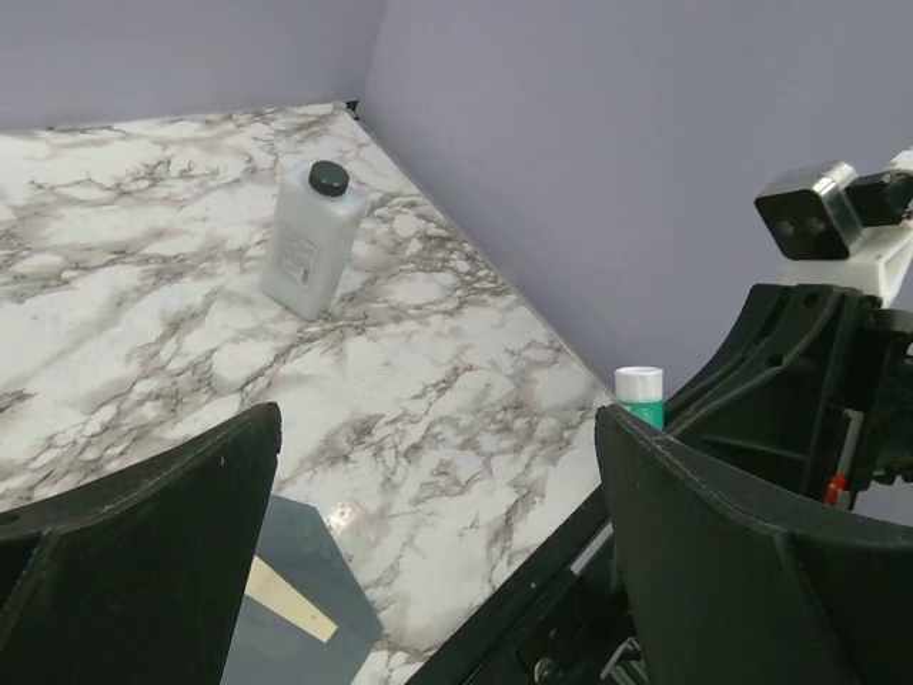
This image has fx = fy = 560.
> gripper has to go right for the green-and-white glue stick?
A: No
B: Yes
B
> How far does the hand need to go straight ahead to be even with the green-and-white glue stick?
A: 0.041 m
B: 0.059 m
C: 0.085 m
B
